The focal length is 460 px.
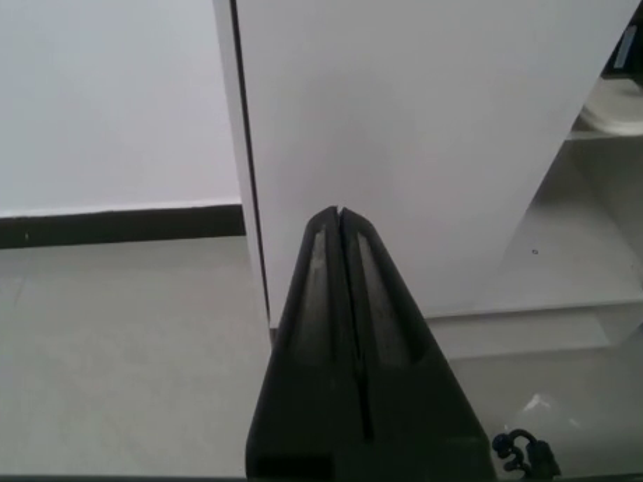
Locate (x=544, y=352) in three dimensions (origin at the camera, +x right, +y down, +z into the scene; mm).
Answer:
(348, 176, 728)

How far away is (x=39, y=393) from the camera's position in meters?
0.633

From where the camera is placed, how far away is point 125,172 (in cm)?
68.5

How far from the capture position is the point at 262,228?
1.354 ft

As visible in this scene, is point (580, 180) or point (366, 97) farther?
point (580, 180)

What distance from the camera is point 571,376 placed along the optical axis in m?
0.707

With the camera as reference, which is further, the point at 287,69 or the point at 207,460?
the point at 207,460

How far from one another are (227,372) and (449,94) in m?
0.507

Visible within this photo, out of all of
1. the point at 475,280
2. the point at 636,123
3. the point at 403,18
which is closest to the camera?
the point at 403,18

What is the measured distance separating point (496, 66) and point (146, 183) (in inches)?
21.86

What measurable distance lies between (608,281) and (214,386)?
0.567 meters

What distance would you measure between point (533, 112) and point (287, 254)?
0.244 meters

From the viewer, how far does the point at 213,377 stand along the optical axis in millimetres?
663

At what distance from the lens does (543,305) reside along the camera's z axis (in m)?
0.600

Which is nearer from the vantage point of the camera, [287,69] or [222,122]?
[287,69]

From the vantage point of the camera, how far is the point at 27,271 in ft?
2.431

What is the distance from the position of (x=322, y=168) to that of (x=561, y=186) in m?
0.503

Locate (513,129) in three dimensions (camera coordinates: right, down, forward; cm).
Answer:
(15.1, -8.9, 36.6)

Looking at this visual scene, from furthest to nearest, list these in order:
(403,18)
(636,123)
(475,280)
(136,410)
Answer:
(136,410)
(475,280)
(636,123)
(403,18)

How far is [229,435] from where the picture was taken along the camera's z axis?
24.31 inches

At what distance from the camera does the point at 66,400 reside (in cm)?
62.9

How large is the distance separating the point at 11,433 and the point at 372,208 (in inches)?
23.13

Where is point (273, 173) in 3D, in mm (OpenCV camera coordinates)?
(-40, -54, 366)
